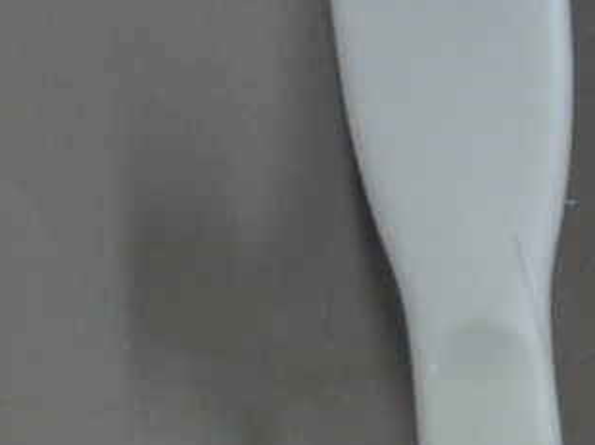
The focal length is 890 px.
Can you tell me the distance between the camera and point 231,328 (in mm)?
210

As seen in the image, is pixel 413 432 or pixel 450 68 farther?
pixel 413 432

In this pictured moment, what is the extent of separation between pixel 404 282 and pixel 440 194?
1.9 cm

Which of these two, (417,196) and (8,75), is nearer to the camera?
(417,196)

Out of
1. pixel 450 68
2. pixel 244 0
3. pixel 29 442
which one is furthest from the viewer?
pixel 29 442

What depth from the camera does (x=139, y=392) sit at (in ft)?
0.705

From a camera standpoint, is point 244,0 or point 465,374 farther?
point 244,0

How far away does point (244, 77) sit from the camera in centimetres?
20.3

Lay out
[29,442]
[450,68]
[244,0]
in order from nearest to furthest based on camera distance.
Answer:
[450,68] → [244,0] → [29,442]

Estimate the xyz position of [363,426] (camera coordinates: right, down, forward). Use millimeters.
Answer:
(16, 48, 207)

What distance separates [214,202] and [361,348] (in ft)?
0.158

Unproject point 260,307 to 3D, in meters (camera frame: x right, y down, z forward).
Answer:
(-0.009, 0.020, 0.208)

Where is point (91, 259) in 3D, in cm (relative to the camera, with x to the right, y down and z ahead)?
(-4.8, 0.9, 21.3)

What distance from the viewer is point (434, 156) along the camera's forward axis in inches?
6.39

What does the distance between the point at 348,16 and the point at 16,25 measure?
84 millimetres

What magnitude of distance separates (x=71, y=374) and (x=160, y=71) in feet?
0.247

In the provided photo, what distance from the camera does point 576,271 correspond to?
195mm

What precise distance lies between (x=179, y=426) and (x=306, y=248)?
0.176 ft

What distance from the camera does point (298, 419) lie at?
20.9 cm

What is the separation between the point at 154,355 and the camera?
0.700 feet

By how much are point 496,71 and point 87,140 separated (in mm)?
97

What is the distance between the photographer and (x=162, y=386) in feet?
0.702

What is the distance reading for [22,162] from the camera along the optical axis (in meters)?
0.213
